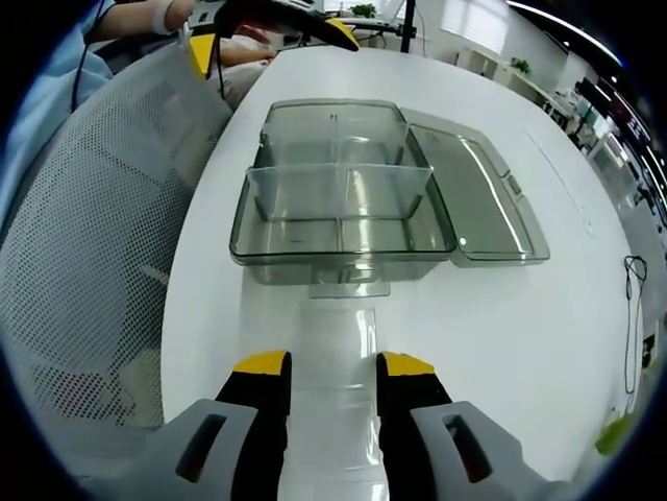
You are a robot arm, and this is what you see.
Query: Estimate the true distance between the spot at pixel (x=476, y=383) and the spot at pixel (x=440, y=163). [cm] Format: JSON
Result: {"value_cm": 17.3}
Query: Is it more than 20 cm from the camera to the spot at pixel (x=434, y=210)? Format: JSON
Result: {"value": false}
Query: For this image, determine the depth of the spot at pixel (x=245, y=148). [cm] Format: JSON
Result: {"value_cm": 20.4}
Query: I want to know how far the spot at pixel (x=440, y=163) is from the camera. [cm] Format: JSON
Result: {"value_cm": 15.9}
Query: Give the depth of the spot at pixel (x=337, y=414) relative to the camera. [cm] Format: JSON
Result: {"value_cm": 10.5}
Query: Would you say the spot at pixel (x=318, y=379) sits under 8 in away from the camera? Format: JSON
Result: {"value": true}
